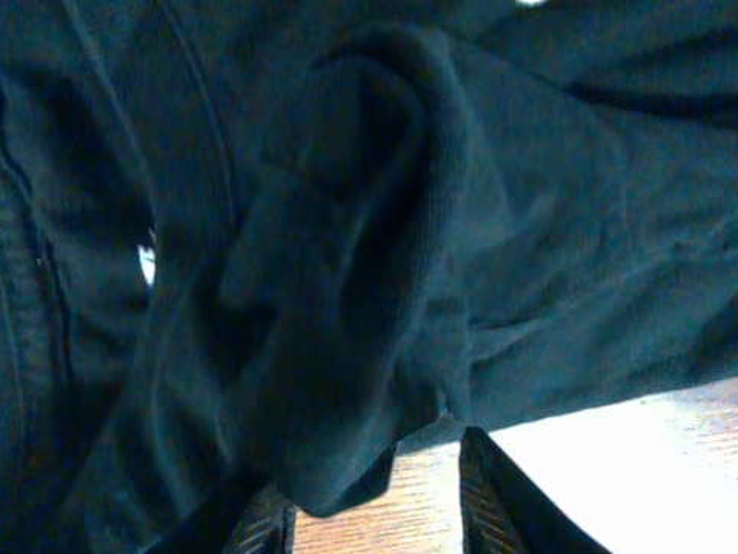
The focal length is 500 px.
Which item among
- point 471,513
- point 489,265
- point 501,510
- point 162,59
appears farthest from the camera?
point 489,265

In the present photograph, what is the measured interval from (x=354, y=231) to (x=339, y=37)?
0.143ft

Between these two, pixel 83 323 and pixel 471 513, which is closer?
pixel 471 513

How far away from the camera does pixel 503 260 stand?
12.9 cm

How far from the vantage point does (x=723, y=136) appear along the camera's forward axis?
131mm

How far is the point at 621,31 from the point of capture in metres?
0.12

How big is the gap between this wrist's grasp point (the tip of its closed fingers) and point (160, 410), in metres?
0.06

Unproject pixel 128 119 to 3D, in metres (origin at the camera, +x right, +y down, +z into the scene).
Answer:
(-0.052, -0.034, 0.108)

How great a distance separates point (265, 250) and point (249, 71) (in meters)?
0.04

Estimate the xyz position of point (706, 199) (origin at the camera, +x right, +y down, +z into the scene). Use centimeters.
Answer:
(9.4, -2.2, 13.5)

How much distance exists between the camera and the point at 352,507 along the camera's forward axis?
0.13 m

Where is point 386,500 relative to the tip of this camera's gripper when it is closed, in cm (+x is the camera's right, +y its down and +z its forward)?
(0.4, 3.0, 4.8)

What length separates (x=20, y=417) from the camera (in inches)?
4.62

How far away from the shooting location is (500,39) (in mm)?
119

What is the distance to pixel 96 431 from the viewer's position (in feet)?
0.40

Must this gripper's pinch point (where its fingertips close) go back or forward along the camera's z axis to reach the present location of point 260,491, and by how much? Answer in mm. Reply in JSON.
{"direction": "back", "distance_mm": 25}

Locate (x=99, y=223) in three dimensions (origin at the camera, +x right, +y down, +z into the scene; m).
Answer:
(-0.060, -0.012, 0.112)

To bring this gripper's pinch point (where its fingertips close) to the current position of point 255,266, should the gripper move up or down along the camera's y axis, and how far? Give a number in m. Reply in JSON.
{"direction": "up", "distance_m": 0.036}

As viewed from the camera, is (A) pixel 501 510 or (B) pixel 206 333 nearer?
(A) pixel 501 510

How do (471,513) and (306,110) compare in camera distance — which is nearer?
(471,513)

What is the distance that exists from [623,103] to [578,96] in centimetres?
1.3

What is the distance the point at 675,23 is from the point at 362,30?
0.08 meters

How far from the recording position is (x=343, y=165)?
0.373ft

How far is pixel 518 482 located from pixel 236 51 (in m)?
0.10

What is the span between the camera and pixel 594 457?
0.15 m

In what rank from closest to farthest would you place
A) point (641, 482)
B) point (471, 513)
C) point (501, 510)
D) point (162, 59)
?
1. point (501, 510)
2. point (471, 513)
3. point (162, 59)
4. point (641, 482)

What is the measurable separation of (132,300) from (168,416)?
2.8cm
